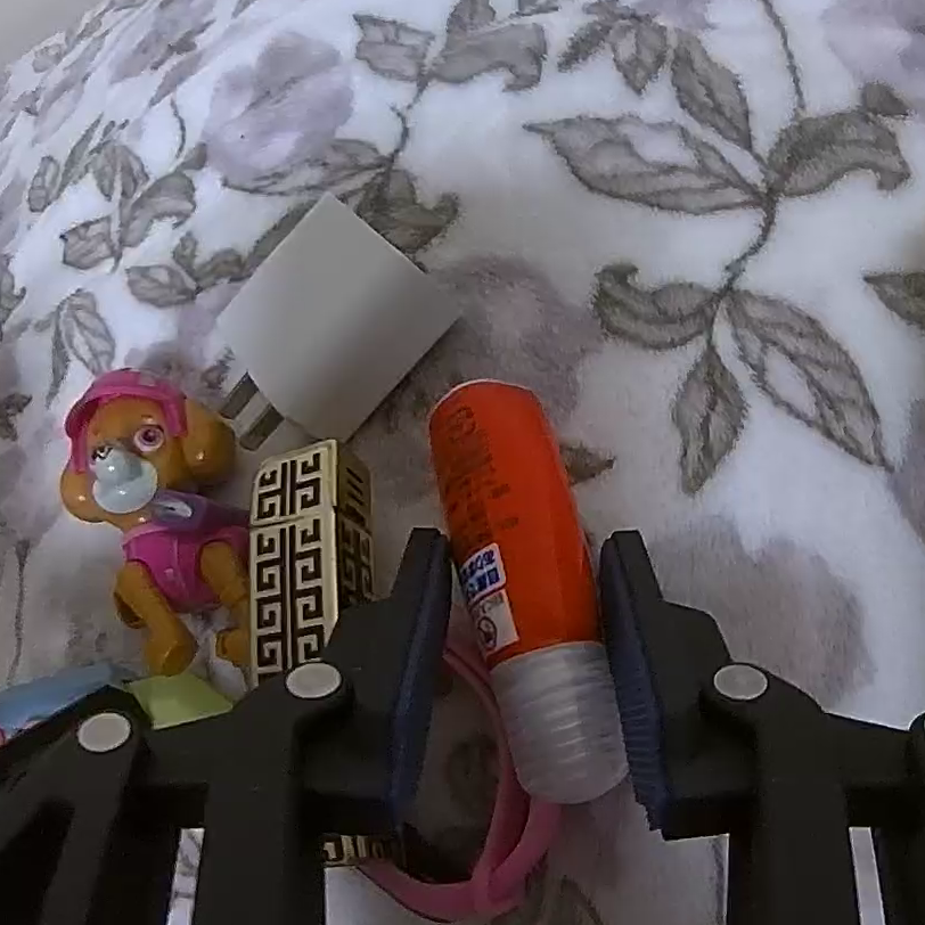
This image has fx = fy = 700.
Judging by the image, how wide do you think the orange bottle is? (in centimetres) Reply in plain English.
Maybe 2.1 centimeters.
